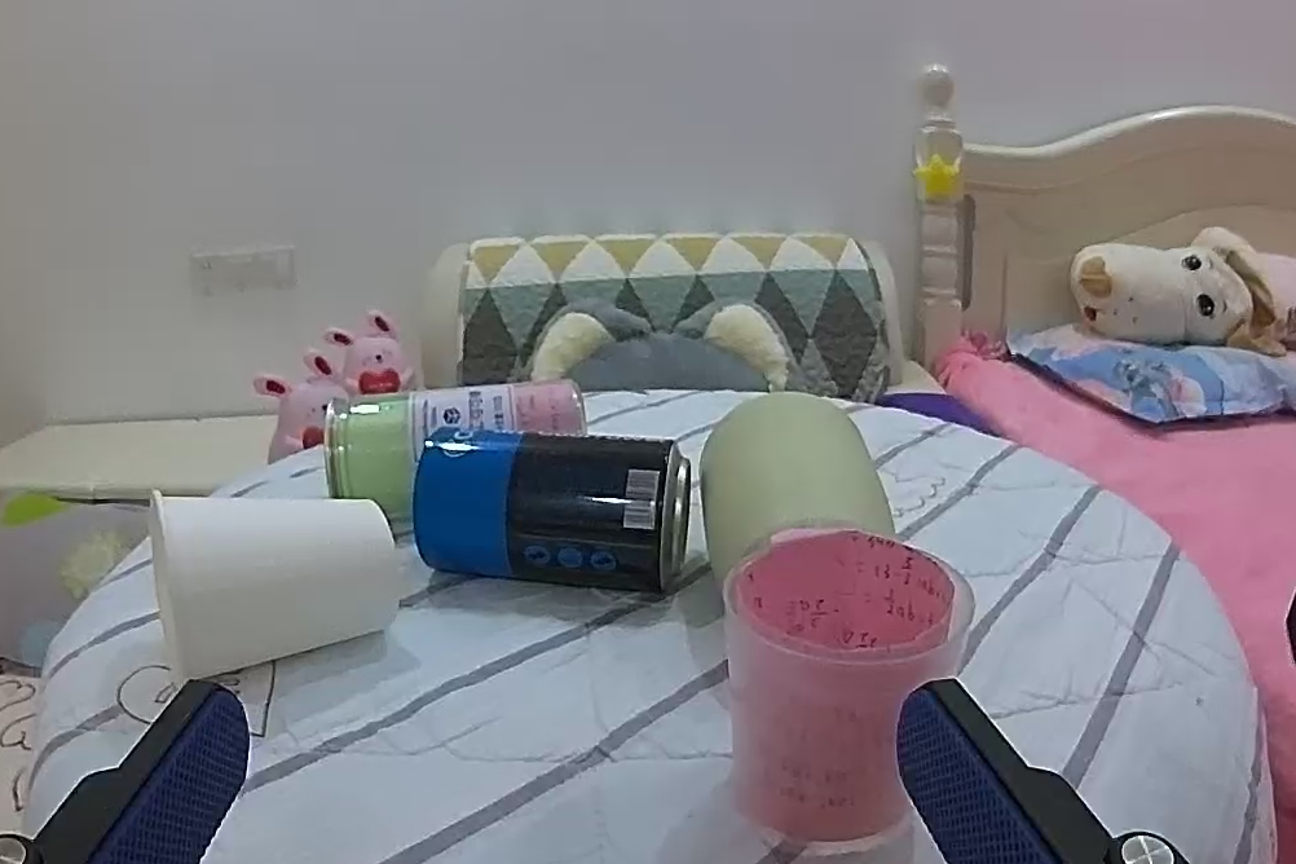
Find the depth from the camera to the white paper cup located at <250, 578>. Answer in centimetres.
25.2 centimetres
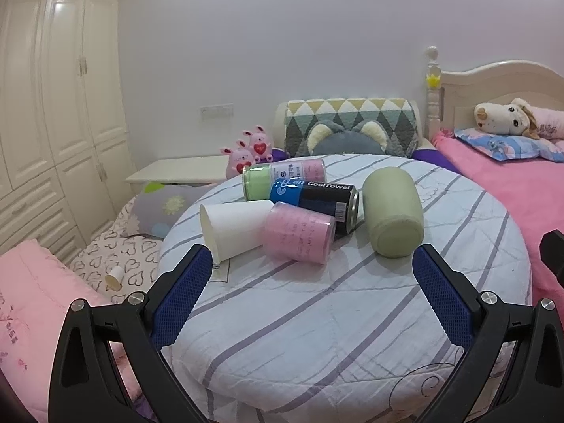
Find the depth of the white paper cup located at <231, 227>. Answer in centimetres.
25.3 centimetres
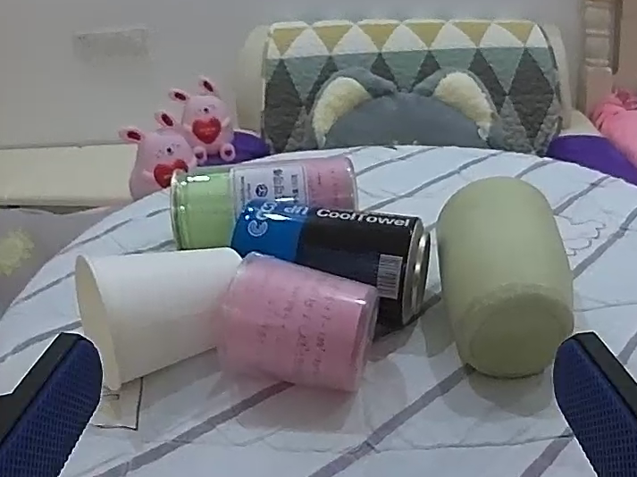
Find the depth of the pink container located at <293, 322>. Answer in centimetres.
25.0 centimetres
